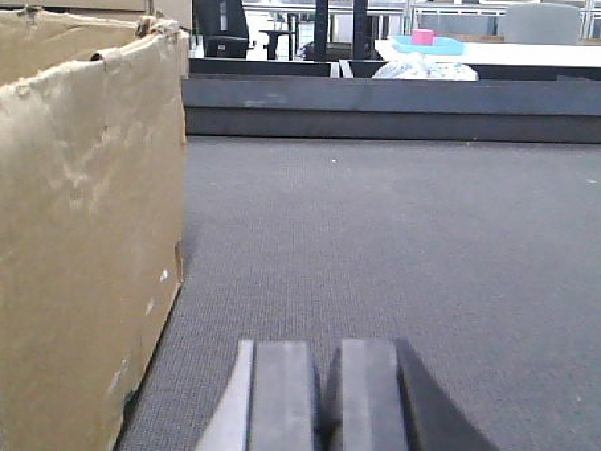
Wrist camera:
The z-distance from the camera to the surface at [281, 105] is 904 mm.
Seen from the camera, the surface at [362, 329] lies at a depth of 444 mm.
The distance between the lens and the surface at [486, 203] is 678 mm.
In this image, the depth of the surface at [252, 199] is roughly 685 mm.
